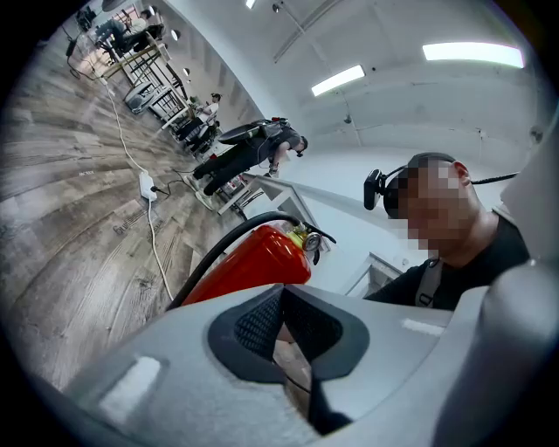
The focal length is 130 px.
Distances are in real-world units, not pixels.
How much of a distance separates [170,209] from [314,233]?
869 mm

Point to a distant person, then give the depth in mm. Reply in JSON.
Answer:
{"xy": [210, 106], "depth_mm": 2393}

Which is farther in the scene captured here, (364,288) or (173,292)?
(364,288)

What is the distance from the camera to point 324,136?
3067mm

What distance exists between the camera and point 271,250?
0.184 m

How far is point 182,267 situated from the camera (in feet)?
1.510

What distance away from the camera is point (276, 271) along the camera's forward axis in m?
0.184

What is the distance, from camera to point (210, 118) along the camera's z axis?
8.426ft

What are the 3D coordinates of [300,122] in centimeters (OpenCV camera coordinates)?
(54.3, -279.1, 326.0)

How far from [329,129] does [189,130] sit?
349.9 centimetres

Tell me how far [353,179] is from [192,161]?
343.3 centimetres

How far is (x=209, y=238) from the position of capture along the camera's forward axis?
88.7 cm

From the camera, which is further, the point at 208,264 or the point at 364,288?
the point at 364,288

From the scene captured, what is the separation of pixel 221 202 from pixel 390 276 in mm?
2635

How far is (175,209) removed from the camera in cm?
72.2

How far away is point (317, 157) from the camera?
318.9 cm

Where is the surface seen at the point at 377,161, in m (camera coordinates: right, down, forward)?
(1.659, -1.013, 1.859)

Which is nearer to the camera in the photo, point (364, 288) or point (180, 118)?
point (364, 288)
